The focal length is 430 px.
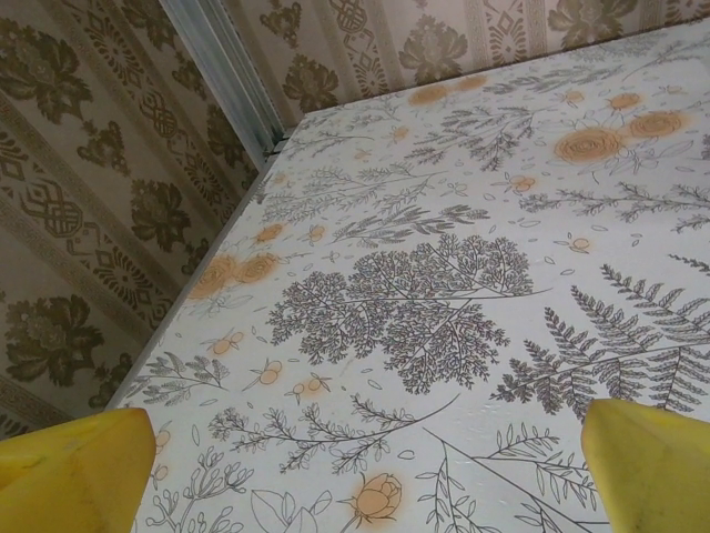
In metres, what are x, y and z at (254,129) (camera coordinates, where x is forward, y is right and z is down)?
(0.510, -0.123, -0.163)

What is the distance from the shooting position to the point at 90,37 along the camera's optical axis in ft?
1.149

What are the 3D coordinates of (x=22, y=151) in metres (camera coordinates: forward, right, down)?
(0.300, -0.236, -0.081)

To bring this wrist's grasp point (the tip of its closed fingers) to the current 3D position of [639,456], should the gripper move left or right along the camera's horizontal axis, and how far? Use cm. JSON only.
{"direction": "right", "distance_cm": 4.8}

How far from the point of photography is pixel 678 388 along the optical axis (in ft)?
0.537

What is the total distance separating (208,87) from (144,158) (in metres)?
0.127

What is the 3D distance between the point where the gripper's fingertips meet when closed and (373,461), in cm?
10.4

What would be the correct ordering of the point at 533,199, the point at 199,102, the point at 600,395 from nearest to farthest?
the point at 600,395, the point at 533,199, the point at 199,102

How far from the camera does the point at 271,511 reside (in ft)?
0.608

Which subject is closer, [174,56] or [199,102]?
[174,56]

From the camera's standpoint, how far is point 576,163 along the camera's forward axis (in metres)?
0.274

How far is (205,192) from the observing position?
458 mm

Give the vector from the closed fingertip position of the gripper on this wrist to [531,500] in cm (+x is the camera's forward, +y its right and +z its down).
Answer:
(6.1, 6.1, 5.0)

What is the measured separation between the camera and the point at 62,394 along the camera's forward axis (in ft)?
1.027

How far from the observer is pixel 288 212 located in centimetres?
35.5

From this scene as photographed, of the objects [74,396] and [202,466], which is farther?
[74,396]

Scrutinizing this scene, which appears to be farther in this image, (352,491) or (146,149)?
(146,149)

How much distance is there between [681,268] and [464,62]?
12.31 inches

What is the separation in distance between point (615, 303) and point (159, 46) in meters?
0.442

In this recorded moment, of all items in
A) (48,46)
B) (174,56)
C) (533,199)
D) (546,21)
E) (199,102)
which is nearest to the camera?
(533,199)

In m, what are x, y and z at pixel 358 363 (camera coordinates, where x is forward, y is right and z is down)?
(0.224, 0.000, 0.050)

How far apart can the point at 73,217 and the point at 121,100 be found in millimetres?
115

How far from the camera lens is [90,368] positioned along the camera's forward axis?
13.10 inches

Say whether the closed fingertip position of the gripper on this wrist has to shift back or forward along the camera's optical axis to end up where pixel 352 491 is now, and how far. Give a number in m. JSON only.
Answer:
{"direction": "forward", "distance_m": 0.085}

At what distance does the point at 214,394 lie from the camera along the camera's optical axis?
24.3cm

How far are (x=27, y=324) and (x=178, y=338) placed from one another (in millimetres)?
107

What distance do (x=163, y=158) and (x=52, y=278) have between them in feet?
0.506
